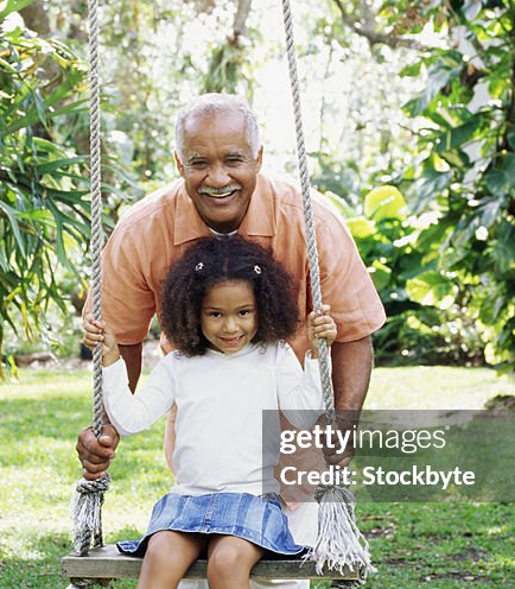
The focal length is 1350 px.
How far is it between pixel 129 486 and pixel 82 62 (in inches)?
90.9

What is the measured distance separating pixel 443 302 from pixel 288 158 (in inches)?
415

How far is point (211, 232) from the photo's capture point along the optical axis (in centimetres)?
325

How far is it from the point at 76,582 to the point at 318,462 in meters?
0.63

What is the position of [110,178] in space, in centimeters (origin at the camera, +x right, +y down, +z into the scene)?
(-71, -56, 652)

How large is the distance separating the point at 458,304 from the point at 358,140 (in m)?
14.1

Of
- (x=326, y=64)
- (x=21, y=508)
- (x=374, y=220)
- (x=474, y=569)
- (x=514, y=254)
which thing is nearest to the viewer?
(x=474, y=569)

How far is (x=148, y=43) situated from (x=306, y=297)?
1302cm

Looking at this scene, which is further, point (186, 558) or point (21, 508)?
point (21, 508)

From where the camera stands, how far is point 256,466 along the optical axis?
121 inches

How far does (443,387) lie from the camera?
10399mm

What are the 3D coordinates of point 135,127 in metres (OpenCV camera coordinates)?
(-1.34, -1.83, 14.79)

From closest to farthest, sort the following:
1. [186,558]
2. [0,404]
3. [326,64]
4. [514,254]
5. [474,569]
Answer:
[186,558], [474,569], [514,254], [0,404], [326,64]

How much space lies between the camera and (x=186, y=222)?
328 cm

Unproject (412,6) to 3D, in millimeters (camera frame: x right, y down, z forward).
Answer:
(978, -1817, 8518)

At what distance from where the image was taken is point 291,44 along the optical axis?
9.84 feet

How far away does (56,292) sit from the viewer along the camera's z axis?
18.7 ft

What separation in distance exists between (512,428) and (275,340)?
538 cm

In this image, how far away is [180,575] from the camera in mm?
2893

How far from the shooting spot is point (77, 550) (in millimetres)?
3034

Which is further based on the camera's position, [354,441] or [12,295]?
[12,295]

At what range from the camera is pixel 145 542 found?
2958mm

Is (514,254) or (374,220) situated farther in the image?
(374,220)
